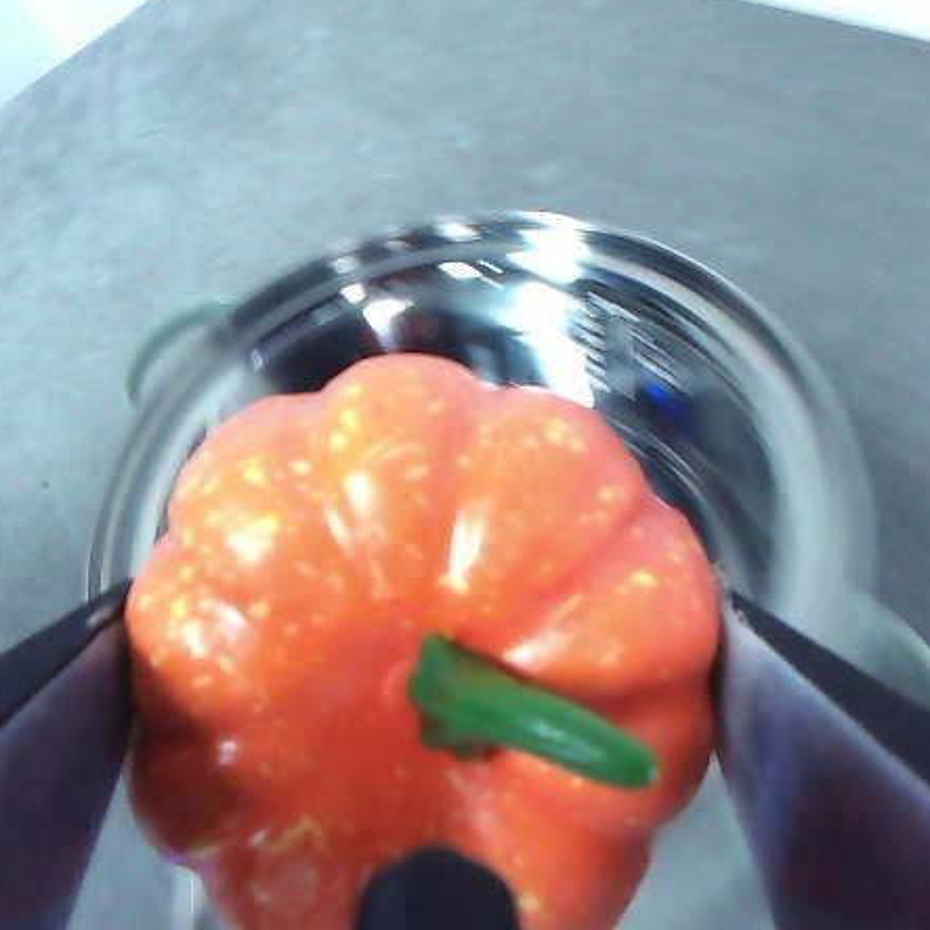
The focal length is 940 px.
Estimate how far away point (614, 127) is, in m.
0.580
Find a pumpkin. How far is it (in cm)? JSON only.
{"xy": [427, 639], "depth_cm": 9.6}
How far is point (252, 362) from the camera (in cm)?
36.3
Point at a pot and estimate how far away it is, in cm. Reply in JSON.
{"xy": [574, 364], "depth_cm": 36.3}
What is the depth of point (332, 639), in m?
0.095
